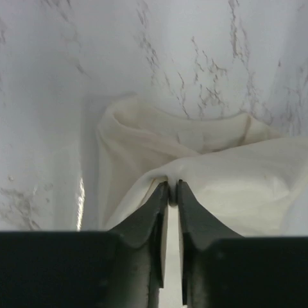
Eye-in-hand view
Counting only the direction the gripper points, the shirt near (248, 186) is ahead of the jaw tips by 1.6 in.
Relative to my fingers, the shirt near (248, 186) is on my right.
